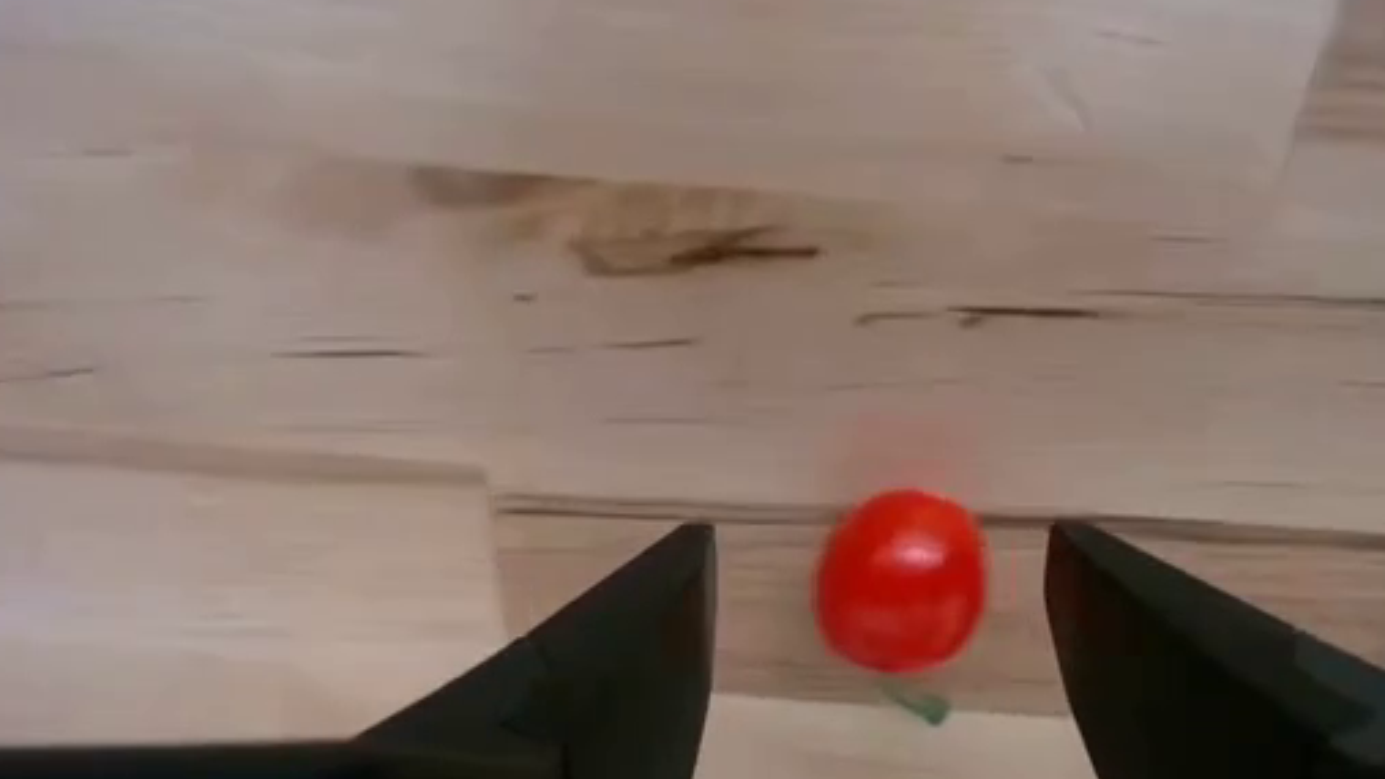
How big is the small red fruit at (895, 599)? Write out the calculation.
Actual size ≈ 2.7 cm
Endpoints: (868, 671), (937, 493)
Size in pixels = √((937 - 868)² + (671 - 493)²) = 191 px
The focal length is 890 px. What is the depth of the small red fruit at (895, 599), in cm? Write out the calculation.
Depth = focal length · actual size / size in pixels = 890 · 2.7 / 191 = 12.6 cm
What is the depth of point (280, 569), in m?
0.138
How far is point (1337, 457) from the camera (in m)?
0.122
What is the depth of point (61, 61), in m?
0.097
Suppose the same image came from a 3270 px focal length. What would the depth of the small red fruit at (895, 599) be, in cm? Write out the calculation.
Depth = focal length · actual size / size in pixels = 3270 · 2.7 / 191 = 46.2 cm
